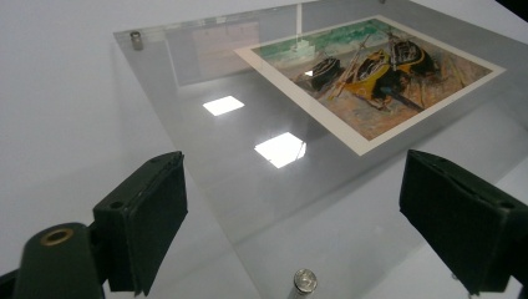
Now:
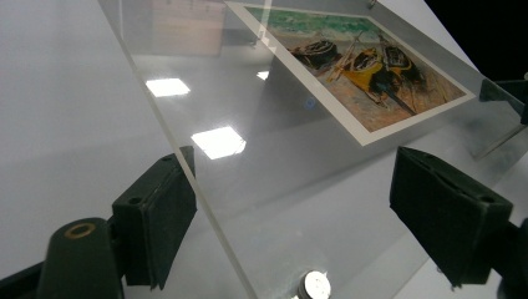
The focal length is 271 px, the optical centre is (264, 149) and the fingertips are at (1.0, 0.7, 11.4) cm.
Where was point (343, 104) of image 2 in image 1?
[342, 119]
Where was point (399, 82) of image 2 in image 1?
[406, 80]
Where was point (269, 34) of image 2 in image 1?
[273, 69]
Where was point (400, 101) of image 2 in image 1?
[406, 100]
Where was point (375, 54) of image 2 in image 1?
[382, 56]
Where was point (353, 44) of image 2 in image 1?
[357, 52]
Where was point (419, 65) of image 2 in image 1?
[433, 54]
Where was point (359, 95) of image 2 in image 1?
[360, 105]
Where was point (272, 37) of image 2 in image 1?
[275, 72]
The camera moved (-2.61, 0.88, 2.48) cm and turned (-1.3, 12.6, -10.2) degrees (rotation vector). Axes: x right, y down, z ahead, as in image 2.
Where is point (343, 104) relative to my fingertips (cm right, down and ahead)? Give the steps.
Same point in image 1: (342, 119)
Lens distortion: small
Corrected for the turn = (342, 119) rotated by (1.3, -12.6, 10.2) degrees = (285, 123)
Shift in x = 285 - 343 = -58 px
Pixels from centre = 285 - 264 = 21 px
Depth = (focal length * move right - pixels from centre * move ahead) / shift = (271 * (-2.61) - 21 * 2.48) / (-58) = (-707.31 - 52.08) / (-58) = -759.39 / (-58) = 13.1 cm
Right of the camera = (x - centre x) * depth / focal length = (343 - 264) * 13.1 / 271 = 3.8 cm
Down from the camera = (y - centre y) * depth / focal length = (104 - 149) * 13.1 / 271 = -2.2 cm
From the fingertips = (right, down, depth) - fingertips = (3.8, -2.2, 13.1) - (1.0, 0.7, 11.4) = (2.8, -2.9, 1.7) cm
Between the fingers? no
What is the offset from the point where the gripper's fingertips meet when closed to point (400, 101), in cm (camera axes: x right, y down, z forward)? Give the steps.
Same point in image 1: (406, 100)
Lens distortion: small
Corrected for the turn = (406, 100) rotated by (1.3, -12.6, 10.2) degrees = (344, 117)
Shift in x = 344 - 400 = -56 px
Pixels from centre = 344 - 264 = 80 px
Depth = (focal length * move right - pixels from centre * move ahead) / shift = (271 * (-2.61) - 80 * 2.48) / (-56) = (-707.31 - 198.4) / (-56) = -905.71 / (-56) = 16.2 cm
Right of the camera = (x - centre x) * depth / focal length = (400 - 264) * 16.2 / 271 = 8.1 cm
Down from the camera = (y - centre y) * depth / focal length = (101 - 149) * 16.2 / 271 = -2.9 cm
From the fingertips = (right, down, depth) - fingertips = (8.1, -2.9, 16.2) - (1.0, 0.7, 11.4) = (7.1, -3.6, 4.8) cm
Between the fingers? no
